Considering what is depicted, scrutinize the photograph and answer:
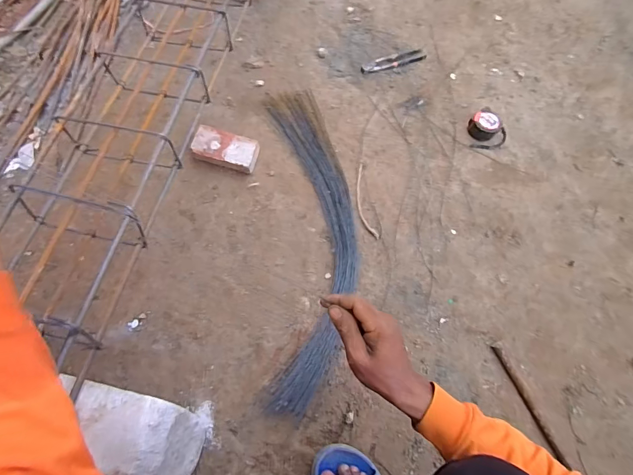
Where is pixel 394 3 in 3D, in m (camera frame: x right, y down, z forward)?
(0.257, -0.780, 1.256)

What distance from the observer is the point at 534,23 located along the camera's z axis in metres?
1.295

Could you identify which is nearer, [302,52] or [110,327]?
[110,327]

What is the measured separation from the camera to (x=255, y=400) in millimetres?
670

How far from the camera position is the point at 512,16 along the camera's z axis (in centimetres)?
127.0

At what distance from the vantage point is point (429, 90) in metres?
1.104

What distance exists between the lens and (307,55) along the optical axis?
3.713ft

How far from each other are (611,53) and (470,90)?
19.84 inches

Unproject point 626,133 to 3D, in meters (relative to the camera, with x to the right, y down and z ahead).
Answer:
(0.840, -0.283, 1.068)

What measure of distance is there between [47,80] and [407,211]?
1.030 meters

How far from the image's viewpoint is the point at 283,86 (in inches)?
41.86

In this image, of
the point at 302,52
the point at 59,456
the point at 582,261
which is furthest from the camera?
the point at 302,52

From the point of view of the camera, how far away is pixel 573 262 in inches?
34.20

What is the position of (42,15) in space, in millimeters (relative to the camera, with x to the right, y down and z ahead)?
(-832, -673, 1071)

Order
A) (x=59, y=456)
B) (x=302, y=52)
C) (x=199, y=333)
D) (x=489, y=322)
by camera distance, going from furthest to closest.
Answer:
(x=302, y=52) > (x=489, y=322) > (x=199, y=333) > (x=59, y=456)

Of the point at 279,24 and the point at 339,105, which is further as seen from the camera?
the point at 279,24

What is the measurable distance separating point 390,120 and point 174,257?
68.2cm

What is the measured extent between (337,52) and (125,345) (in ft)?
3.268

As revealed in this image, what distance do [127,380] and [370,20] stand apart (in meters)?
1.229

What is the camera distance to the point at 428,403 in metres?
0.402

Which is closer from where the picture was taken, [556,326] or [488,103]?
[556,326]

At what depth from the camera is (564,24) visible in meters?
1.271

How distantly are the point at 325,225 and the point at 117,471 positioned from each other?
582 mm
